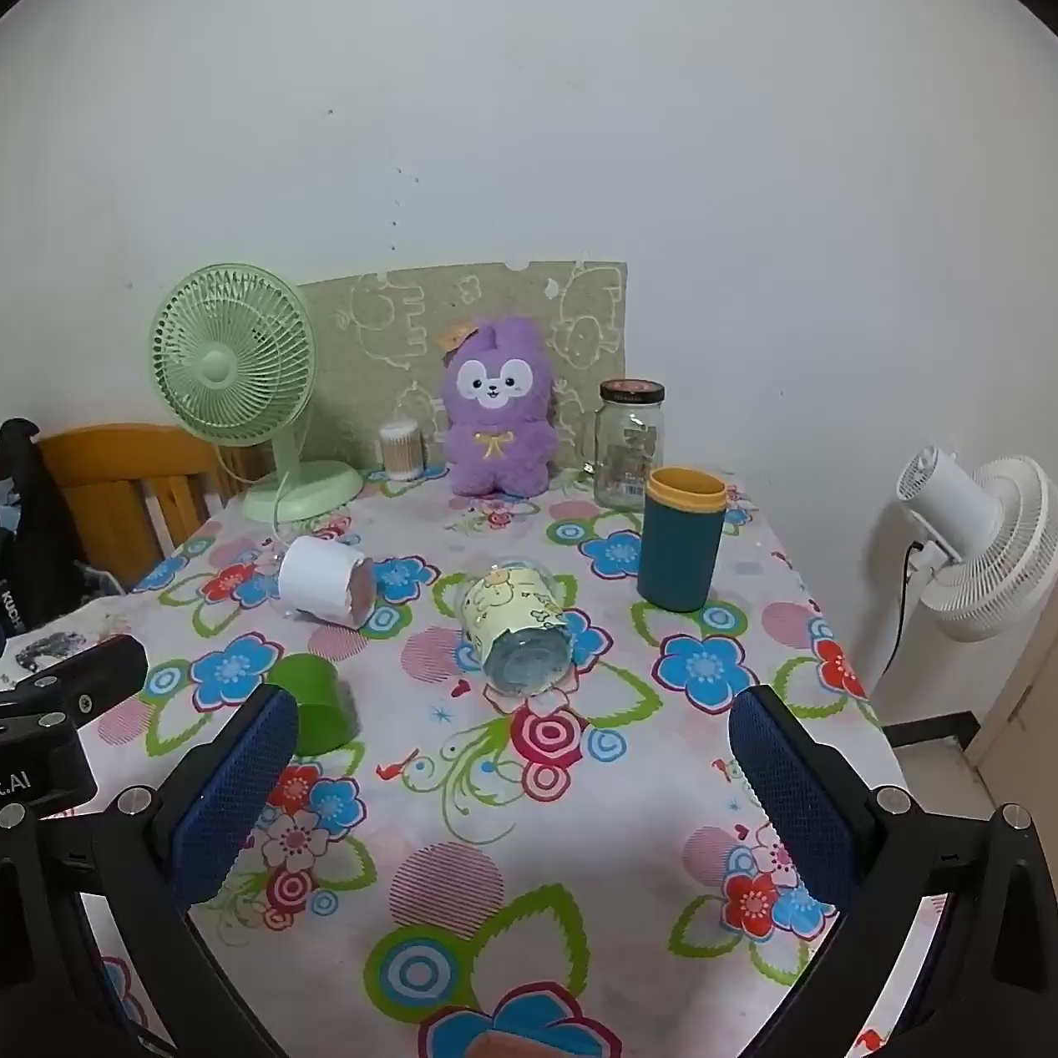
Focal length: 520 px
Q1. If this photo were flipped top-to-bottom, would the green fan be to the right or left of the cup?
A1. Left

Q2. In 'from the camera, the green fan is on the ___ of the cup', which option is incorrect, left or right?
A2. Right

